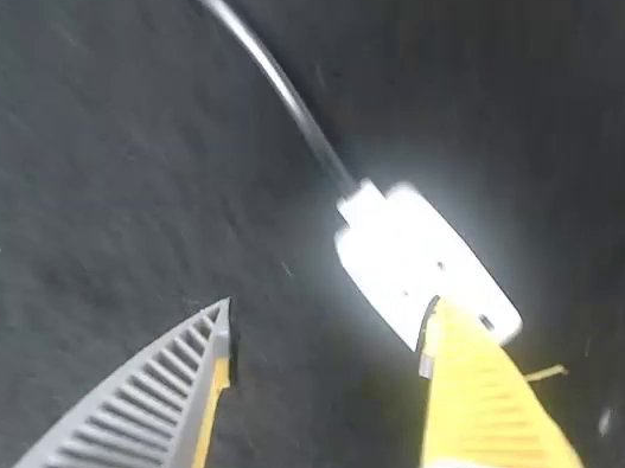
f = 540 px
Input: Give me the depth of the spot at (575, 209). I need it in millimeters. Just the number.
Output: 168
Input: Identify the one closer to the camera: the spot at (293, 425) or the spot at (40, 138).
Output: spot at (40, 138)
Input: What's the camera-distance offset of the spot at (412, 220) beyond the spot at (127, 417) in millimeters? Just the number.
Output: 74
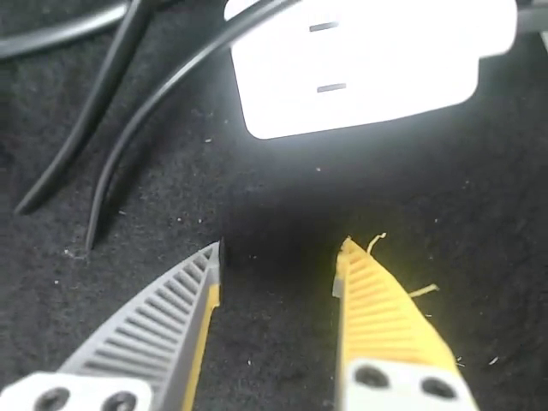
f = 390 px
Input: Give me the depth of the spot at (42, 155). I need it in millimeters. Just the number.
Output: 109
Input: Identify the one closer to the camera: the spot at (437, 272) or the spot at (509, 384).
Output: spot at (437, 272)
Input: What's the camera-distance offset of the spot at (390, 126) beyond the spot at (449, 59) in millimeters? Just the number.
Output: 30
